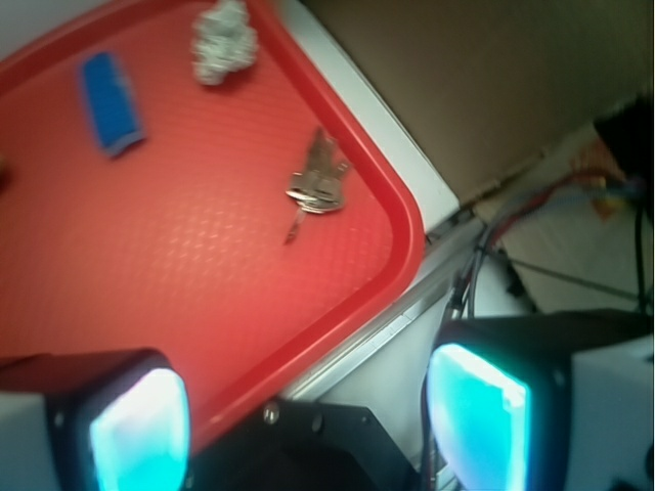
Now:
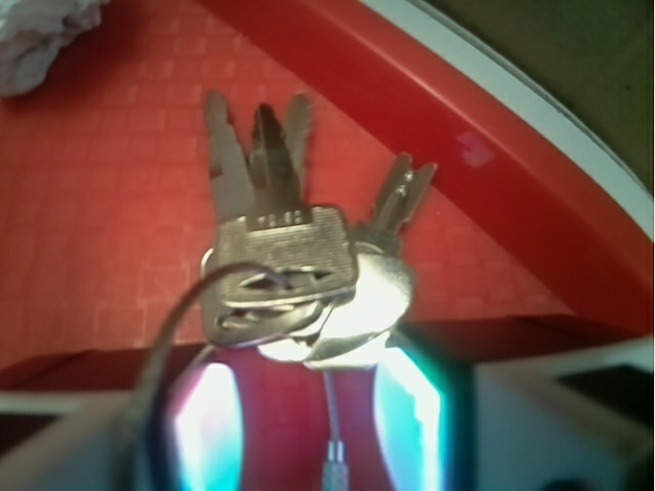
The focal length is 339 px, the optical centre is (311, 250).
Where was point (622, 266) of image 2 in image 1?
[393, 194]
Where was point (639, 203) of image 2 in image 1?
[435, 187]
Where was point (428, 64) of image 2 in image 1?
[351, 125]
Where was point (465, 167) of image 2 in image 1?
[356, 158]
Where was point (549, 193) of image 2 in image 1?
[375, 169]
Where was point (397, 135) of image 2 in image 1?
[339, 145]
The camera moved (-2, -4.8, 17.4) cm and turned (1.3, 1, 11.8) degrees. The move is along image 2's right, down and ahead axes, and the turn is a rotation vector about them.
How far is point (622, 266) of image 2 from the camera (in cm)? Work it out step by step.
In image 1: (393, 194)
Lens distortion: too large to triangulate
Depth by eye ≈ 6.5 cm
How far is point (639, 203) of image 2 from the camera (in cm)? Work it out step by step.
In image 1: (435, 187)
Lens distortion: too large to triangulate
Depth by eye ≈ 9.5 cm
